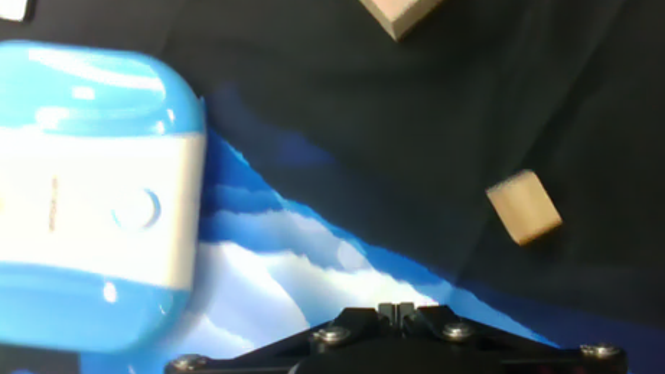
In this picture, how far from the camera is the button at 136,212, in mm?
About 364 mm.
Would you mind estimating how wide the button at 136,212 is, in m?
About 0.026 m.
